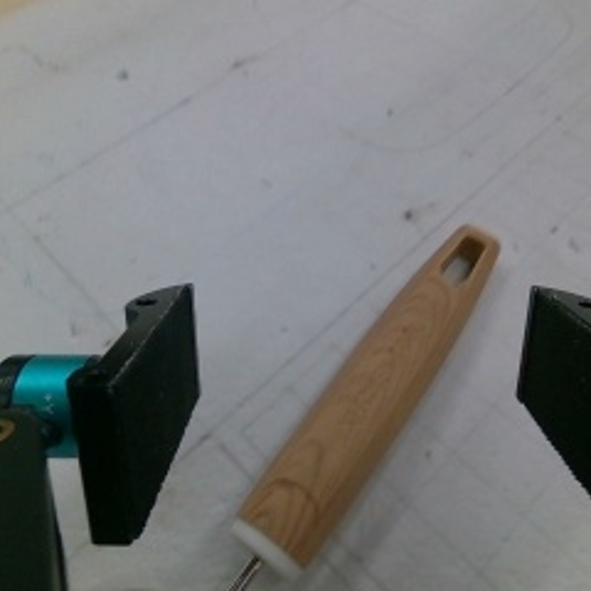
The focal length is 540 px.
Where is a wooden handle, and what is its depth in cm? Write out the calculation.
Position in the image: (375, 397)
Opposite edges: (338, 371), (407, 419)
Size in the image = √((407 - 338)² + (419 - 371)²) = 84 px
Physical size ≈ 2.3 cm
Depth = focal length · physical size / size in the image = 540 · 2.3 / 84 = 14.8 cm
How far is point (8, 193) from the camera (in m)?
0.212
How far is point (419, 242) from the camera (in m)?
0.193
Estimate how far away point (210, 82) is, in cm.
24.6
